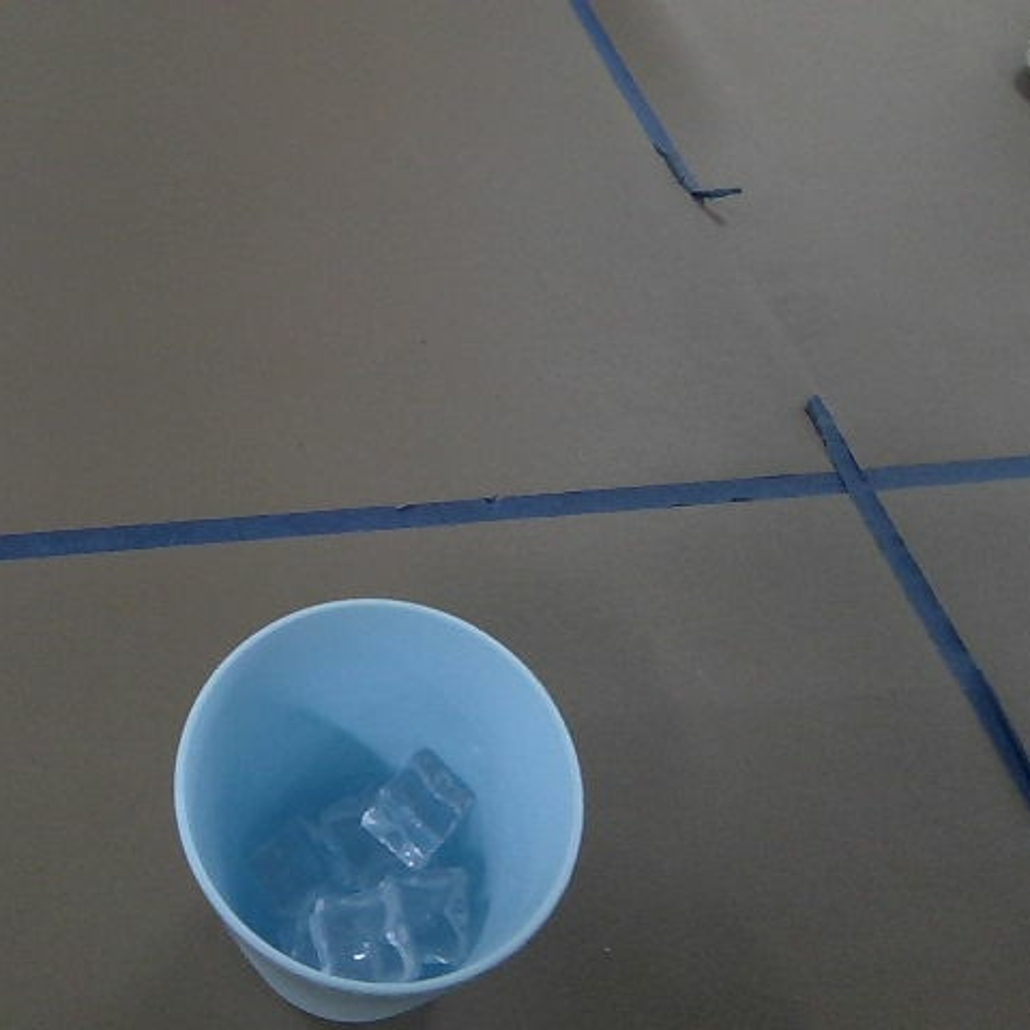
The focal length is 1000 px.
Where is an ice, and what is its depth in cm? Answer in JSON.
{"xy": [425, 803], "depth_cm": 23.5}
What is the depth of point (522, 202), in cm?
44.0
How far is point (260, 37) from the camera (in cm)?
50.3
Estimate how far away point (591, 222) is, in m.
0.436
